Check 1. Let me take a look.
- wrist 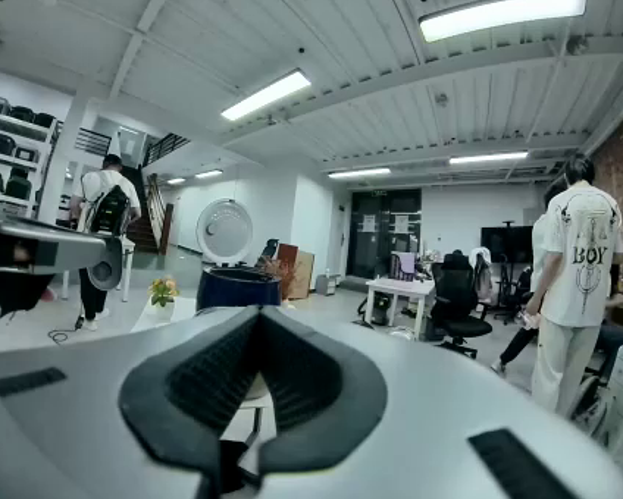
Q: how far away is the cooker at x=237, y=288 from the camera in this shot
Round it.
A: 0.6 meters, roughly.
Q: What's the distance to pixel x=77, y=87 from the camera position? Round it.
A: About 1.4 meters.
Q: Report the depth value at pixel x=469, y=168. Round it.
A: About 3.7 meters.
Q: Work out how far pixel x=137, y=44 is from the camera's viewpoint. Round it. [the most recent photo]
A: Pixel x=137, y=44 sits about 1.1 meters away.
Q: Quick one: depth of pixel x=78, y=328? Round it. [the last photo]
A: Roughly 1.3 meters from the viewpoint.
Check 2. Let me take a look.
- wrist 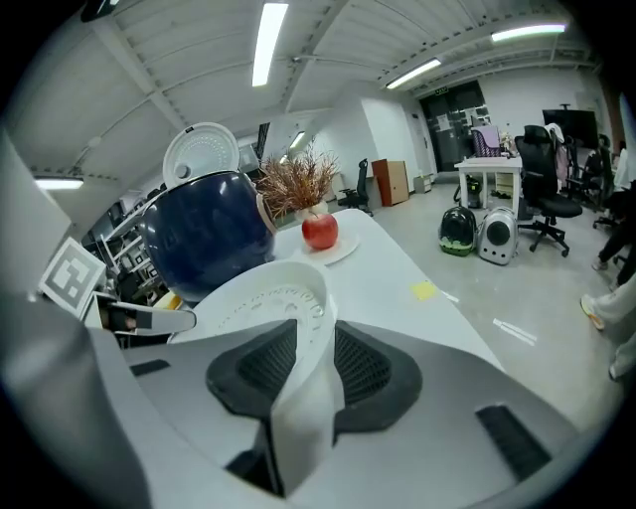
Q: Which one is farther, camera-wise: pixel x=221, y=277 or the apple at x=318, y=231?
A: Farther: the apple at x=318, y=231
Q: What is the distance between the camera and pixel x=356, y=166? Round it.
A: The depth is 3.2 meters.
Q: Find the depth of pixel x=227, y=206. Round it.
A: The depth is 0.2 meters.
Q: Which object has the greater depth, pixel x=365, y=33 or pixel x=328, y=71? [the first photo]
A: I'd go with pixel x=328, y=71.
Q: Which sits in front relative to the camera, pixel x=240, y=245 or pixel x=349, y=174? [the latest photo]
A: Going with pixel x=240, y=245.
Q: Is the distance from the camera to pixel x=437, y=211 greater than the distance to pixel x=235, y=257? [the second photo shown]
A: Yes
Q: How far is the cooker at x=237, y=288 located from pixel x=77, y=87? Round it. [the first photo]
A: I get 3.6 meters.
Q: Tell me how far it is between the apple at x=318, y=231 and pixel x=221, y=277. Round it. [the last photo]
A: I get 0.2 meters.
